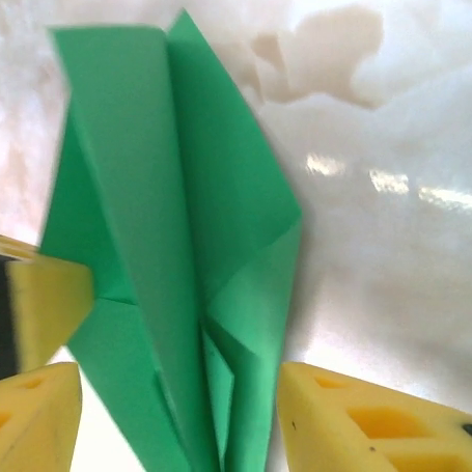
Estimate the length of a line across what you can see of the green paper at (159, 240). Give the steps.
Physical size ≈ 7.9 cm
Endpoints: (43, 233), (297, 249)
Apparent size = √((297 - 43)² + (249 - 233)²) = 255 px
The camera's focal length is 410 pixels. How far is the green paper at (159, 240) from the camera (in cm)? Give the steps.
Depth = focal length · physical size / apparent size = 410 · 7.9 / 255 = 12.7 cm
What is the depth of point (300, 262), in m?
0.12
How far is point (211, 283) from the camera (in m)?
0.14
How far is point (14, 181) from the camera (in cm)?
23.6
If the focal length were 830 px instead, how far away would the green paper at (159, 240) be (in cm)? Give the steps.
Depth = focal length · physical size / apparent size = 830 · 7.9 / 255 = 25.7 cm
